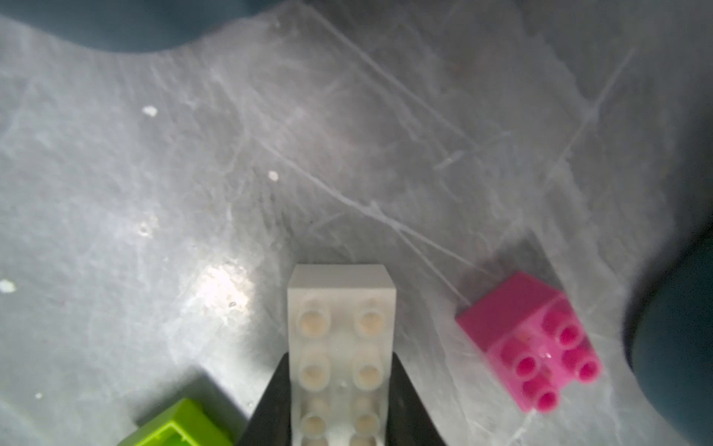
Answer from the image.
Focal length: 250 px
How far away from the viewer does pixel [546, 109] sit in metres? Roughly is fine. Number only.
0.09

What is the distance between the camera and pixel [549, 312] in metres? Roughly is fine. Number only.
0.08

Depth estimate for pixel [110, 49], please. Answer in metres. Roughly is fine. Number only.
0.07

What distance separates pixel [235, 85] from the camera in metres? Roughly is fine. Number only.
0.08

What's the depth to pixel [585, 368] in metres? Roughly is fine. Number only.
0.09

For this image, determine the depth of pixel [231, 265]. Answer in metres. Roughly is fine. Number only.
0.09

